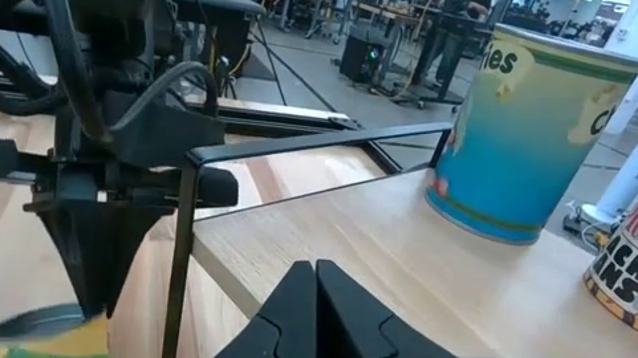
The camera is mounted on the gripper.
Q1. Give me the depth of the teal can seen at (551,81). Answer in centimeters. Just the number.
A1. 18.4

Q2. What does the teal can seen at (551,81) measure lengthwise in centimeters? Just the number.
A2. 9.6

